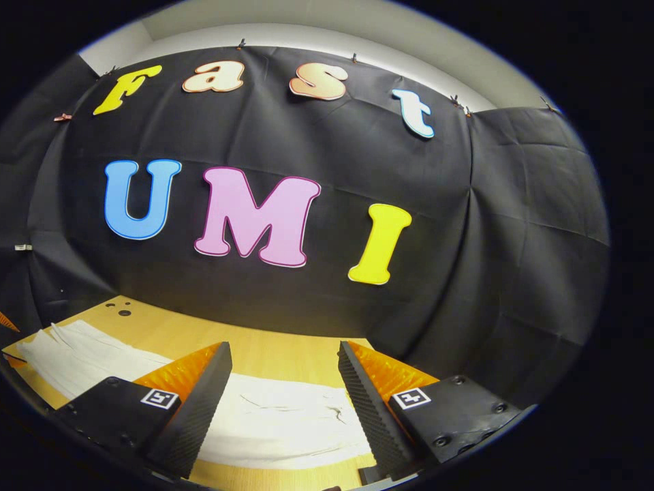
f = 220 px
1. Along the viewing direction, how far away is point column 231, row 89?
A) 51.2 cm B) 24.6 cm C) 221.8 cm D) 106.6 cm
A) 51.2 cm
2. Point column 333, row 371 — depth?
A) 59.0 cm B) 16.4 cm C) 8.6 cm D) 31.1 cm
A) 59.0 cm
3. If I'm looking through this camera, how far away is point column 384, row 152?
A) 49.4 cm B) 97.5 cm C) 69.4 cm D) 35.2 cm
C) 69.4 cm
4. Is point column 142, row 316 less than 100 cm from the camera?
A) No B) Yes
B) Yes
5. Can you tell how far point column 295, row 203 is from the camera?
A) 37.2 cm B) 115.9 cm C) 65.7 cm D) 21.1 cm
C) 65.7 cm
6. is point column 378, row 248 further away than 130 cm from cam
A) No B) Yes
A) No
